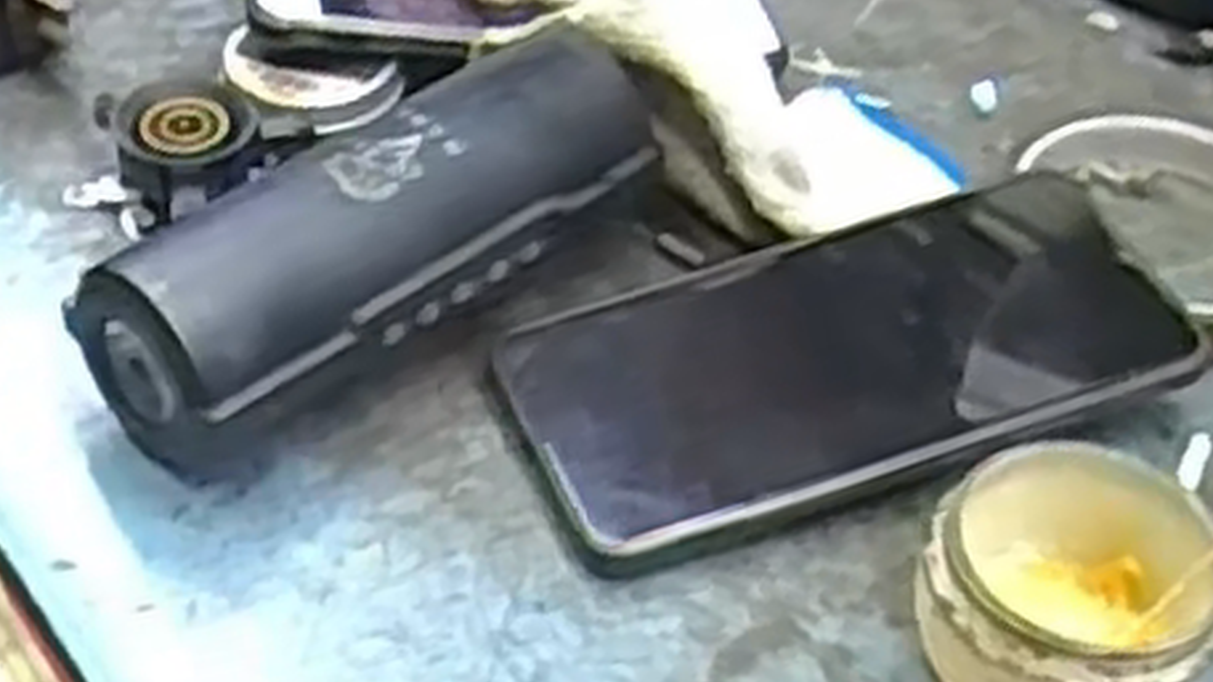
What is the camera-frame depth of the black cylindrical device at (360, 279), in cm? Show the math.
Edges: (105, 404), (630, 72)
Physical span parallel to the image plane ≈ 15.2 cm
Apparent span = √((630 - 105)² + (404 - 72)²) = 621 px
Focal length ≈ 1850 px
Depth = focal length × physical span / apparent span = 1850 × 15.2 / 621 = 45.3 cm
